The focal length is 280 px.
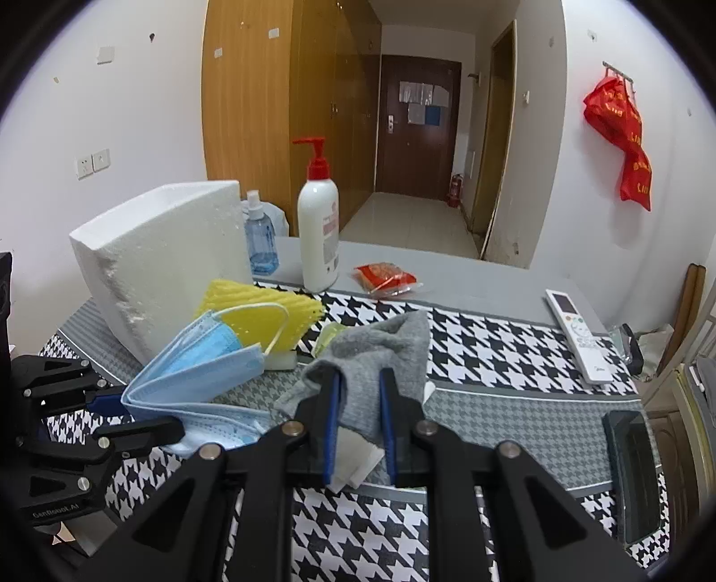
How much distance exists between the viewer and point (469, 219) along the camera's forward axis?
2681 mm

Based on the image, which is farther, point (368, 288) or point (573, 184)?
point (573, 184)

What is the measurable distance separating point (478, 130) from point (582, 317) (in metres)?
2.897

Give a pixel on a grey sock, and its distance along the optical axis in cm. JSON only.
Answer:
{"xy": [381, 345], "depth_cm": 13.3}

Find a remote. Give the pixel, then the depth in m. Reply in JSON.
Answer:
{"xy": [577, 334], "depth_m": 0.279}

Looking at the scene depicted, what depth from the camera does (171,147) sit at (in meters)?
1.005

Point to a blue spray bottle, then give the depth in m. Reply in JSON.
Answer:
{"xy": [259, 237], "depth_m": 0.377}

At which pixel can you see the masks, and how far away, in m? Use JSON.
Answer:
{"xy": [201, 363], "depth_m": 0.136}

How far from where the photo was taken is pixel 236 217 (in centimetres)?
27.0

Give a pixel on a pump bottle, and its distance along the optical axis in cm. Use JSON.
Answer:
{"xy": [317, 228], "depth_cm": 31.3}

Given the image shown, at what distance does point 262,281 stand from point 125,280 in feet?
0.760

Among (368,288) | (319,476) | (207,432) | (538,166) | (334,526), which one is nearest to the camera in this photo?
(319,476)

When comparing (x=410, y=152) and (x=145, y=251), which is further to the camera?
(x=410, y=152)

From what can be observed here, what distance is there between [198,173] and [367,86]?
2161 mm

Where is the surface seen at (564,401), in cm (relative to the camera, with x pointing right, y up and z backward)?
(22.4, -10.6, -22.2)

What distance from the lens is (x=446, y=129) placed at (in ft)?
9.558

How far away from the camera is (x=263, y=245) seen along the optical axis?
0.386 metres

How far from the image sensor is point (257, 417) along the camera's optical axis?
12.2 centimetres

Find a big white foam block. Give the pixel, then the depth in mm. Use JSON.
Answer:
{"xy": [169, 251], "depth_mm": 201}

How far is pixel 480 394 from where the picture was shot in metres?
0.240

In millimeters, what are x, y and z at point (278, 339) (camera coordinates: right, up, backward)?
(-54, -23, -177)

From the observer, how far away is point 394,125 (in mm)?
3044

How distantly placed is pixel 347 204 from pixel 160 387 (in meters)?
2.583
